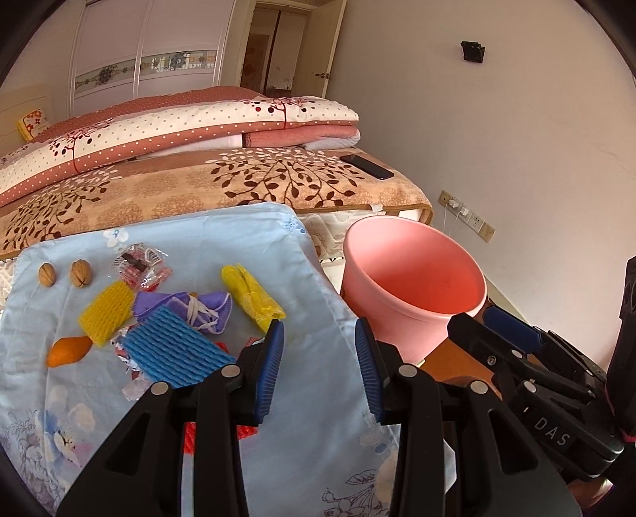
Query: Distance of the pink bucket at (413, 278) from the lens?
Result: 442 mm
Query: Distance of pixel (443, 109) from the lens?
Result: 1164 mm
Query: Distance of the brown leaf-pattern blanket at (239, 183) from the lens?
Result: 454 mm
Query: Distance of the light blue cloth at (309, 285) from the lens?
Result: 282 mm
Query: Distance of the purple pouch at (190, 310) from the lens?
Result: 198 mm
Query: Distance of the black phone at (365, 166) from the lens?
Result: 627 mm
